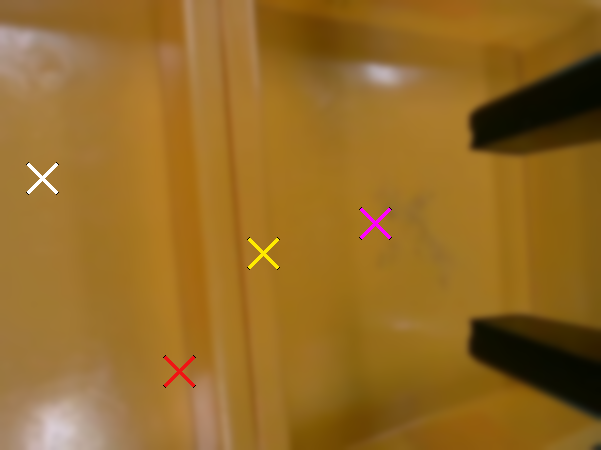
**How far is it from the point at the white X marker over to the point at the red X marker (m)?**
0.126 meters

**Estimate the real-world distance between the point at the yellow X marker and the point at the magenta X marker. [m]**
0.124 meters

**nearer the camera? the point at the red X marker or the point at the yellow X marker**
the point at the yellow X marker

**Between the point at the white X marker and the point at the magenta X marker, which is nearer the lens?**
the point at the white X marker

